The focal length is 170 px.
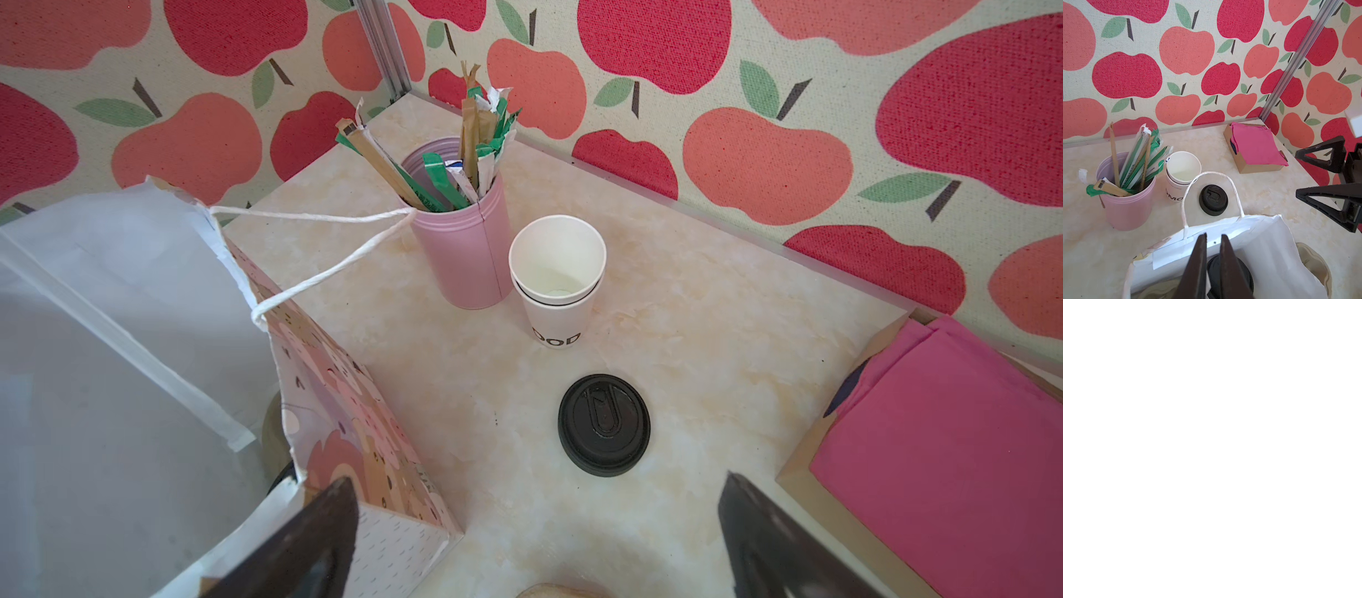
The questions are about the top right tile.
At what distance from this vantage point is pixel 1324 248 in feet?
1.796

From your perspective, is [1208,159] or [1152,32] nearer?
[1152,32]

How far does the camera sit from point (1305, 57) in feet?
2.479

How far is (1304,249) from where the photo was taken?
44.4cm

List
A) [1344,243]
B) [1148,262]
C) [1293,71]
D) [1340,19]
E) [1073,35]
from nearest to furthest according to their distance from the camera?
[1148,262], [1073,35], [1344,243], [1340,19], [1293,71]

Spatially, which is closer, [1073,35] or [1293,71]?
[1073,35]

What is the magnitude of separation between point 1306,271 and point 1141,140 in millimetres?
328

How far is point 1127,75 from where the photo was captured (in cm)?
47.7

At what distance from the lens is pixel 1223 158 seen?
659 mm

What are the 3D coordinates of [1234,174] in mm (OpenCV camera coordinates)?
(82, 86, 625)

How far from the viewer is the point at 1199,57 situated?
552 mm

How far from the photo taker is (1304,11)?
2.057ft

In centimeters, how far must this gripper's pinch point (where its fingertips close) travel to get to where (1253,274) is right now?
28.9

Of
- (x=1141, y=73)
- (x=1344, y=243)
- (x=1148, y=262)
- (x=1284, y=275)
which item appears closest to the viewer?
(x=1148, y=262)

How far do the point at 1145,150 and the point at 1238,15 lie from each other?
48.9cm

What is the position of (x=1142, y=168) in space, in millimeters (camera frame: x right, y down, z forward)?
(-154, 38, 366)

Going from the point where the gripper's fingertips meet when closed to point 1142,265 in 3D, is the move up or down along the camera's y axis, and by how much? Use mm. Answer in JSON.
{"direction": "down", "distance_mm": 72}

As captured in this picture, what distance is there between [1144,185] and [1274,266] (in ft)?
0.948

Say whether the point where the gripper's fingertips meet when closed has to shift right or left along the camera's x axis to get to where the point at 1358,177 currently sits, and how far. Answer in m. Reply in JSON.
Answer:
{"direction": "right", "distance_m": 0.200}

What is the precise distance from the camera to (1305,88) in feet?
2.539

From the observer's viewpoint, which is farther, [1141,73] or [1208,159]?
[1208,159]

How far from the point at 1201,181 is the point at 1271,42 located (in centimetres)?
57.5

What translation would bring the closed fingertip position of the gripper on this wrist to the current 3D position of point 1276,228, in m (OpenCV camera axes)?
(0.098, 0.064, 0.163)

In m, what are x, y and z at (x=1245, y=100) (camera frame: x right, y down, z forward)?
(0.166, -0.231, 0.827)

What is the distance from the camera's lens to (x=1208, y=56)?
567 millimetres

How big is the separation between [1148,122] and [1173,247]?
0.509 m

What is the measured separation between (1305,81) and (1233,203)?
2.060 ft
